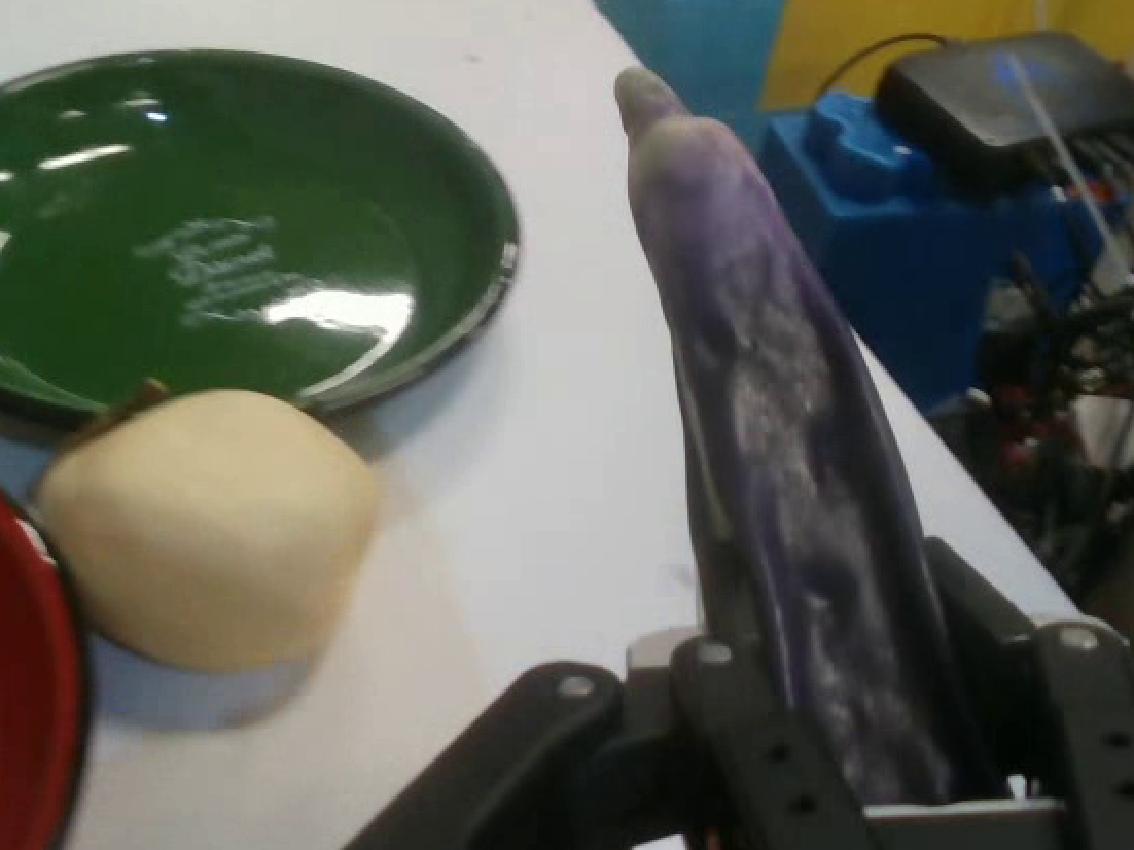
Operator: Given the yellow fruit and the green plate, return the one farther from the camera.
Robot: The green plate
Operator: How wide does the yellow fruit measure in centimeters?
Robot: 8.9 cm
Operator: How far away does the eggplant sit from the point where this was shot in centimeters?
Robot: 17.8 cm
